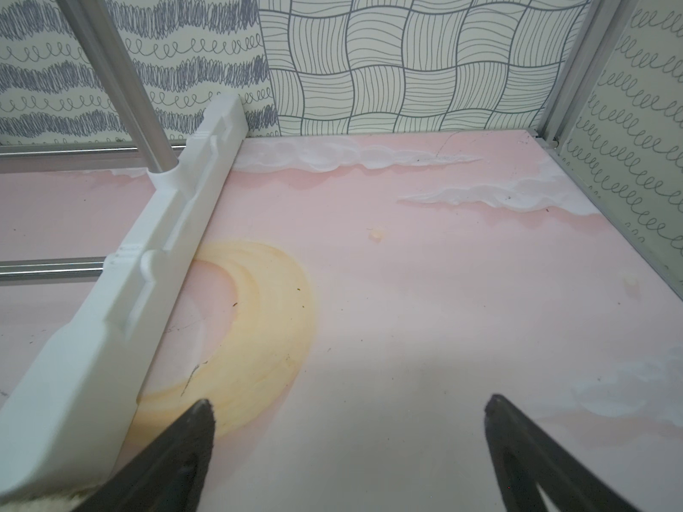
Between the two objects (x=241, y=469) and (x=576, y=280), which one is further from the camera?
(x=576, y=280)

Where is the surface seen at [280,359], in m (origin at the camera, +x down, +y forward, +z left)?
(0.064, 0.193, 0.040)

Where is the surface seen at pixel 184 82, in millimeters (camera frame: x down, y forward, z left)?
(-220, 390, 212)

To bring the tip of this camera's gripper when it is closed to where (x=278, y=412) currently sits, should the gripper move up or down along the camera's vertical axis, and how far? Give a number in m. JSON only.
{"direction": "down", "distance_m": 0.037}

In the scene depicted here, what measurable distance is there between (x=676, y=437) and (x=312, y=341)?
0.216 meters

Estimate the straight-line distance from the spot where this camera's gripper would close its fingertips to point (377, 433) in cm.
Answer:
8.3

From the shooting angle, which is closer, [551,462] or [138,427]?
[551,462]

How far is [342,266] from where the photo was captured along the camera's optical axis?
24.5 centimetres

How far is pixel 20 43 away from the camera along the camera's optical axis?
35.0 centimetres

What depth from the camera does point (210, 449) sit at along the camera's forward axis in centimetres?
9.7

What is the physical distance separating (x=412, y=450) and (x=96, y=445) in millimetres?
161

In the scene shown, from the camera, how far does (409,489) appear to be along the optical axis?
147mm

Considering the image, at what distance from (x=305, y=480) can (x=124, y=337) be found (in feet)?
0.409

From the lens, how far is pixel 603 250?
25.5 cm

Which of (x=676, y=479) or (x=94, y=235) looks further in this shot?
(x=94, y=235)

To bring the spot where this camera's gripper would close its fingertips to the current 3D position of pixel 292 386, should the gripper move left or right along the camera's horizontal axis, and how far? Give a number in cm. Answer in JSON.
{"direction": "left", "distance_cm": 3.3}

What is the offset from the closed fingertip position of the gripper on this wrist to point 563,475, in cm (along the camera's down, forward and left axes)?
(-0.4, -3.2, -4.7)

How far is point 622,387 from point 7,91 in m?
0.707

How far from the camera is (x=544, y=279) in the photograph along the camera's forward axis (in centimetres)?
23.2

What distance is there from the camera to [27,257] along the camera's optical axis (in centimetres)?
25.9

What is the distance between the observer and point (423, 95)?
40.4 centimetres

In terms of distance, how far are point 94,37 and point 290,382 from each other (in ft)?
0.746

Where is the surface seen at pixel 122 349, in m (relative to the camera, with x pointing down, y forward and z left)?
(0.049, 0.164, 0.123)

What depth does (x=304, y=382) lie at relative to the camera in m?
0.183

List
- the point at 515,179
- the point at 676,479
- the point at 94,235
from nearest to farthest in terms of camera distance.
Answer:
the point at 676,479 → the point at 94,235 → the point at 515,179

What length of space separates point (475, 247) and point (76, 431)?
0.284 metres

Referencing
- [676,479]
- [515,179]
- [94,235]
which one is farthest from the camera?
[515,179]
